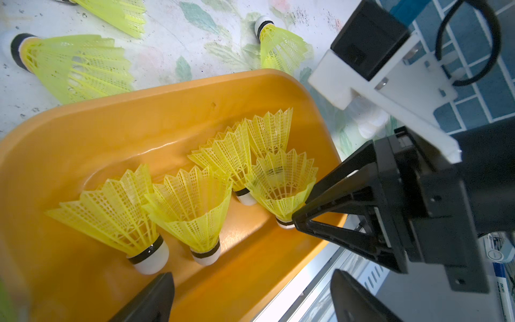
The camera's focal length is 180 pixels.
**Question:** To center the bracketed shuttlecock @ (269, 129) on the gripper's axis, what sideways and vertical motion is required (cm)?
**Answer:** right: 1.6 centimetres, then up: 4.2 centimetres

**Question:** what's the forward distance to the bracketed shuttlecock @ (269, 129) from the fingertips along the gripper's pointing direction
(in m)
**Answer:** 0.113 metres

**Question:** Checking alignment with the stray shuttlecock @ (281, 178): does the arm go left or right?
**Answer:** right

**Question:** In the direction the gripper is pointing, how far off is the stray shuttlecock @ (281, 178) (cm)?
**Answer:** 10.4 centimetres

